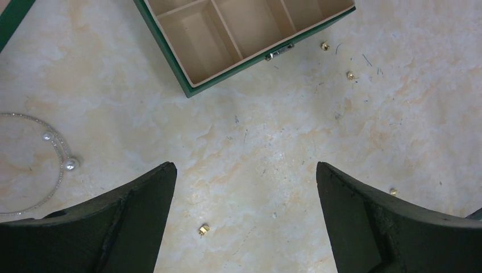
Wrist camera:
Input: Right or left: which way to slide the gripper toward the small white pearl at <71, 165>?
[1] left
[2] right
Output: [1]
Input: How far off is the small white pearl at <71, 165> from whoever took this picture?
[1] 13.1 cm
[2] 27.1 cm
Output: [2]
